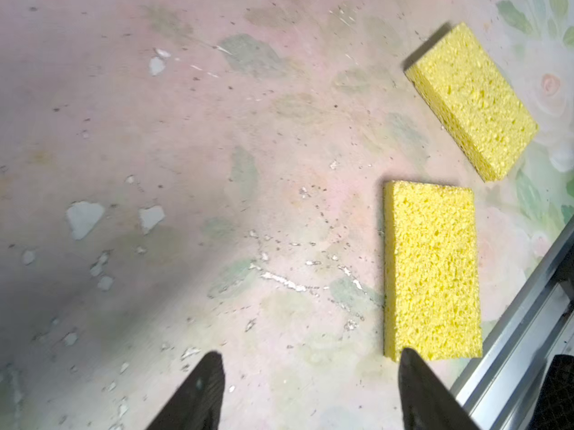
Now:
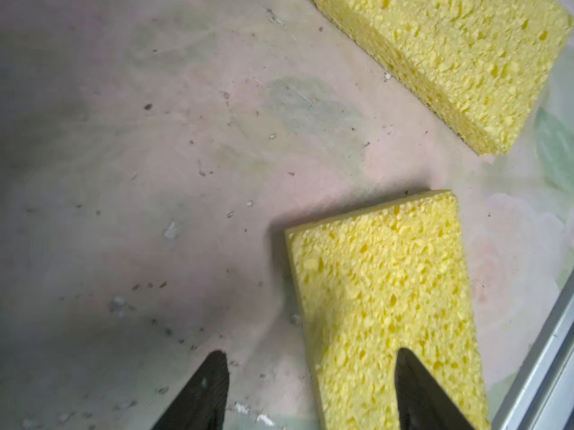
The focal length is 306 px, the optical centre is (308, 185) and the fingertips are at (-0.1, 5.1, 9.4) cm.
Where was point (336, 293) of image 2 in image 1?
[410, 217]
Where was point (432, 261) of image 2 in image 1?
[458, 220]
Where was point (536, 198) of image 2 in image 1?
[515, 218]
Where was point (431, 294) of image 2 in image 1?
[456, 238]
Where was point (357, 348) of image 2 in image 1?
[416, 251]
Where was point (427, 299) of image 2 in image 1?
[454, 239]
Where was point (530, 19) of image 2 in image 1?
[516, 119]
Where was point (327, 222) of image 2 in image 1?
[409, 182]
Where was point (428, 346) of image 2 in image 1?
[451, 265]
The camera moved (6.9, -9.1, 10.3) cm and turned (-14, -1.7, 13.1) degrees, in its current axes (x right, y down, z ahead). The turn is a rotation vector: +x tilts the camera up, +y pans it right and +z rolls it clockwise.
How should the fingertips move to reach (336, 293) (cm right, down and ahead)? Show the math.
In image 1: (410, 217)
Lens distortion: small
With the camera's turn undone = (410, 217) rotated by (14, 1.7, -13.1) degrees = (418, 117)
Shift in y = 117 - 293 = -176 px
Pixels from centre = 117 - 185 = -68 px
Depth = (focal length * move down - pixels from centre * move ahead) / shift = (306 * (-9.1) - (-68) * 10.3) / (-176) = (-2784.6 - (-700.4)) / (-176) = -2084.2 / (-176) = 11.8 cm
Right of the camera ≈ 1.1 cm
Down from the camera ≈ 3.8 cm
Offset = (right, down, depth) - fingertips = (1.1, 3.8, 11.8) - (-0.1, 5.1, 9.4) = (1.2, -1.3, 2.4) cm
Between the fingers? no
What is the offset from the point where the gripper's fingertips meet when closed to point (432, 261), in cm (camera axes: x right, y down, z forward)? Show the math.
In image 1: (458, 220)
Lens distortion: small
With the camera's turn undone = (458, 220) rotated by (14, 1.7, -13.1) degrees = (467, 108)
Shift in y = 108 - 261 = -153 px
Pixels from centre = 108 - 185 = -77 px
Depth = (focal length * move down - pixels from centre * move ahead) / shift = (306 * (-9.1) - (-77) * 10.3) / (-153) = (-2784.6 - (-793.1)) / (-153) = -1991.5 / (-153) = 13.0 cm
Right of the camera ≈ 5.3 cm
Down from the camera ≈ 3.0 cm
Offset = (right, down, depth) - fingertips = (5.3, 3.0, 13.0) - (-0.1, 5.1, 9.4) = (5.4, -2.1, 3.6) cm
Between the fingers? no
